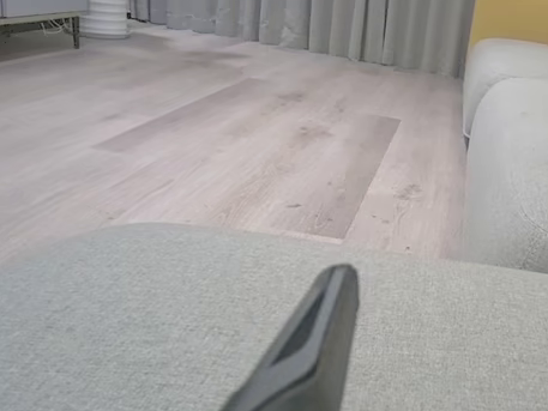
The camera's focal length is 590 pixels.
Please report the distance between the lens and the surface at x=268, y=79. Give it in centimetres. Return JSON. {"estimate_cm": 280.6}
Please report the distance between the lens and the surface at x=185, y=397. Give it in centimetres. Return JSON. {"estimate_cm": 28.4}
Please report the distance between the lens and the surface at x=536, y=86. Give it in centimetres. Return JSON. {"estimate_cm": 131.4}
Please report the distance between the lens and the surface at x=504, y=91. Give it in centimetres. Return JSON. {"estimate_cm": 132.3}
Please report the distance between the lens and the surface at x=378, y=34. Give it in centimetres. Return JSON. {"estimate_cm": 360.8}
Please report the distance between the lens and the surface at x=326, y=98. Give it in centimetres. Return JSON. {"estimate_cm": 255.7}
